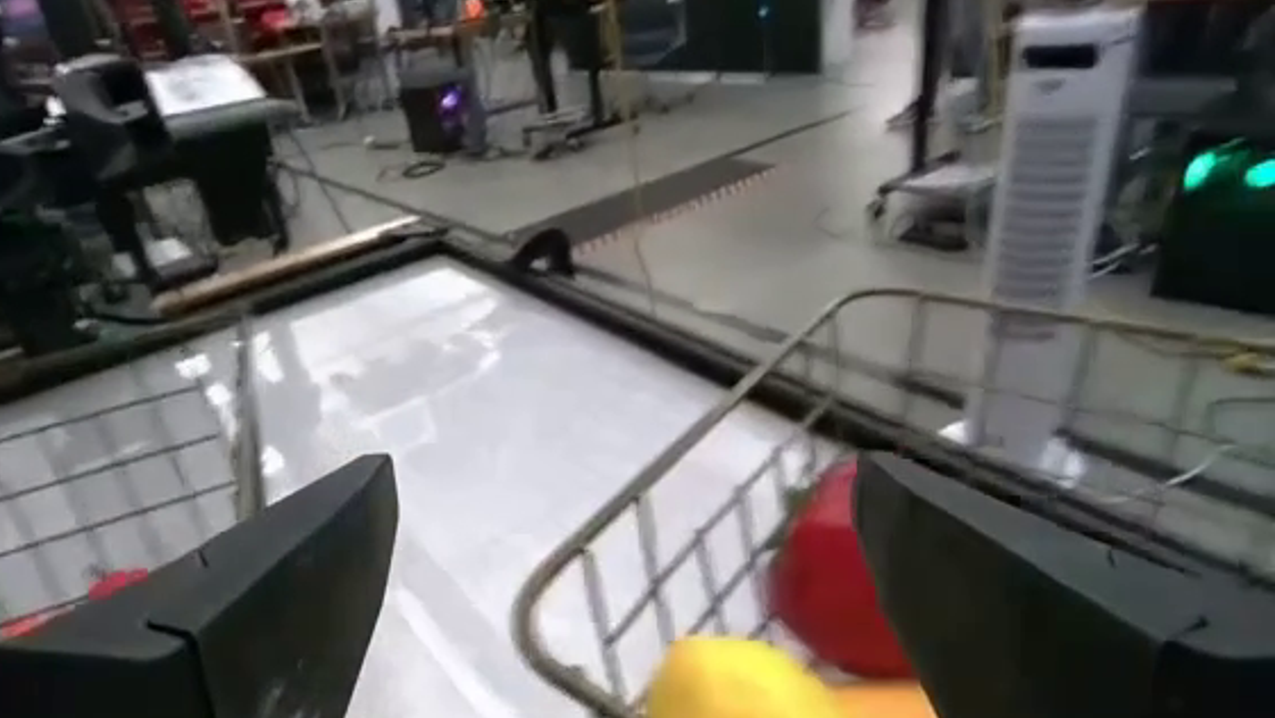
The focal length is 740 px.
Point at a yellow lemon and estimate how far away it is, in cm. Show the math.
Position in the image: (742, 703)
Endpoints: (646, 702), (835, 702)
Size in pixels = 835 - 646 = 189 px
Real size: about 5.1 cm
Distance from the camera = focal length * real size / size in pixels = 740 * 5.1 / 189 = 20.0 cm
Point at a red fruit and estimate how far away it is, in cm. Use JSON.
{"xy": [823, 589], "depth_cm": 23.3}
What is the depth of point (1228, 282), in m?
2.068
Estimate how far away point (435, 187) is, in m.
4.557
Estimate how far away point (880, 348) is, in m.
2.162
